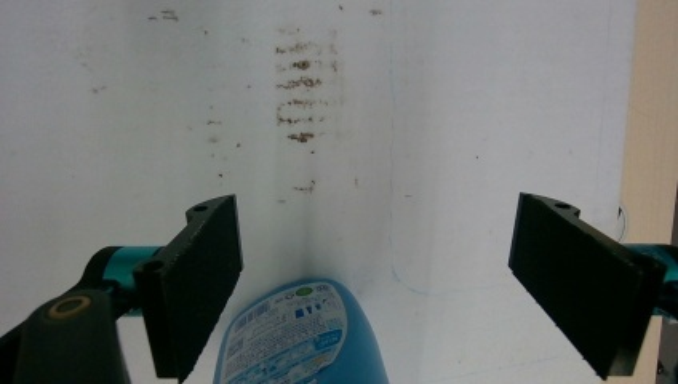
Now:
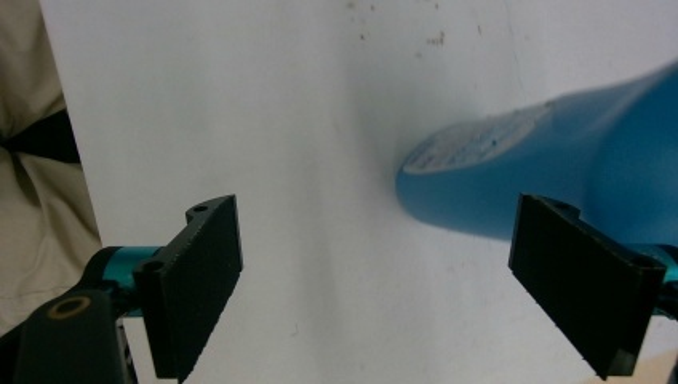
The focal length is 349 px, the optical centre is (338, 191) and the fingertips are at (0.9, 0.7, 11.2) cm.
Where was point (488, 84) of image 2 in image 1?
[355, 238]
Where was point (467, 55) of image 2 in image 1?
[338, 207]
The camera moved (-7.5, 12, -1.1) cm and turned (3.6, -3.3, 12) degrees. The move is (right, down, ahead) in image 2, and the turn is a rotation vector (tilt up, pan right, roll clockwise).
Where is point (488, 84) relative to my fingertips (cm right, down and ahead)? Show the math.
Same point in image 1: (355, 238)
Lens distortion: small
Corrected for the turn = (355, 238) rotated by (-3.6, 3.3, -12) degrees = (387, 254)
Shift in y = 254 - 84 = 170 px
Pixels from centre = 254 - 191 = 63 px
Depth = (focal length * move down - pixels from centre * move ahead) / shift = (349 * 12 - 63 * (-1.1)) / 170 = (4188 - (-69.3)) / 170 = 4257.3 / 170 = 25.0 cm
Right of the camera: about 10.9 cm
Down from the camera: about -7.8 cm
Offset = (right, down, depth) - fingertips = (10.9, -7.8, 25.0) - (0.9, 0.7, 11.2) = (10.0, -8.5, 13.8) cm
Would closing now pinch that exact spot? no
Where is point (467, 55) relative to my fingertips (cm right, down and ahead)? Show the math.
Same point in image 1: (338, 207)
Lens distortion: small
Corrected for the turn = (338, 207) rotated by (-3.6, 3.3, -12) degrees = (364, 227)
Shift in y = 227 - 55 = 172 px
Pixels from centre = 227 - 191 = 36 px
Depth = (focal length * move down - pixels from centre * move ahead) / shift = (349 * 12 - 36 * (-1.1)) / 172 = (4188 - (-39.6)) / 172 = 4227.6 / 172 = 24.6 cm
Right of the camera: about 9.2 cm
Down from the camera: about -9.7 cm
Offset = (right, down, depth) - fingertips = (9.2, -9.7, 24.6) - (0.9, 0.7, 11.2) = (8.3, -10.4, 13.4) cm
Would closing now pinch that exact spot? no
